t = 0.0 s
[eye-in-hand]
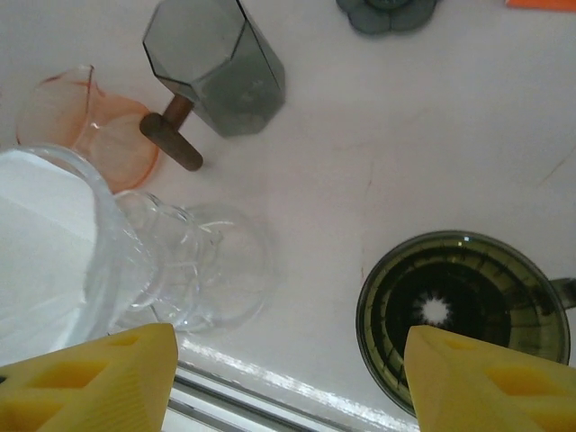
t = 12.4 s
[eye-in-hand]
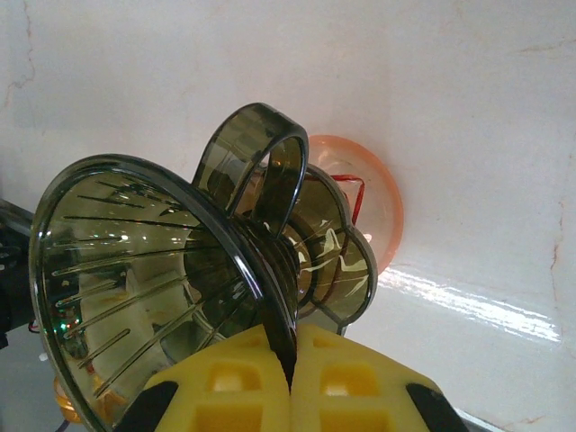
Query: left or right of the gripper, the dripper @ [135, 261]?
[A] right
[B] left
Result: B
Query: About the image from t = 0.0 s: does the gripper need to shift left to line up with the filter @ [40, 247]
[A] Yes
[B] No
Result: A
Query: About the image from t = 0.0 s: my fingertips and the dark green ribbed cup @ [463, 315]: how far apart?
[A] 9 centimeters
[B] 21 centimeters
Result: B
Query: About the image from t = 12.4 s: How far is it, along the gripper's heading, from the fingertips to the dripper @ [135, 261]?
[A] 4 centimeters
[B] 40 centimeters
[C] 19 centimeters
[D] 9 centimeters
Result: A
